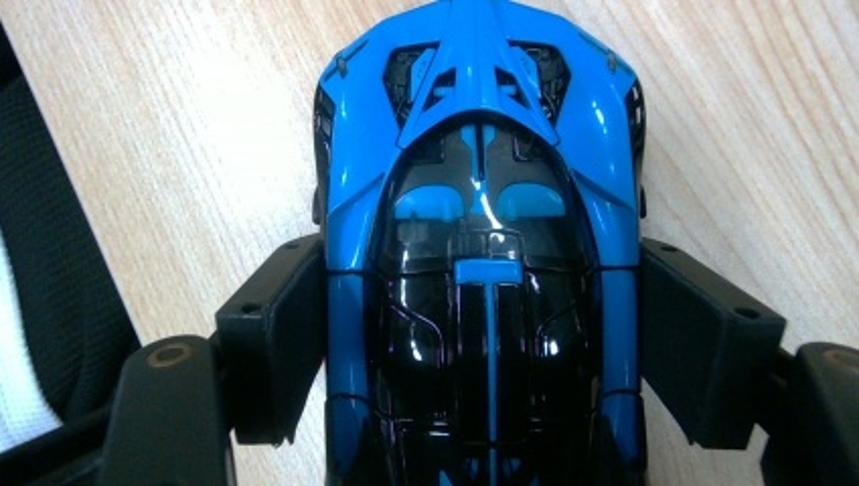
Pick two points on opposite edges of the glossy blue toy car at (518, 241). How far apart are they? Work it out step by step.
Real size ≈ 5.4 cm
Endpoints: (327, 243), (639, 241)
Size in pixels = √((639 - 327)² + (243 - 241)²) = 312 px
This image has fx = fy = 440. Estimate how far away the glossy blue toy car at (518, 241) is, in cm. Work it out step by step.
Distance = focal length × real size / size in pixels = 440 × 5.4 / 312 = 7.6 cm
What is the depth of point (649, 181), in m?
0.109
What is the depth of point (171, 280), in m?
0.114
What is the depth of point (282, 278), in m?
0.069
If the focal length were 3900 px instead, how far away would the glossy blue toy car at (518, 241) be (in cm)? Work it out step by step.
Distance = focal length × real size / size in pixels = 3900 × 5.4 / 312 = 67.5 cm
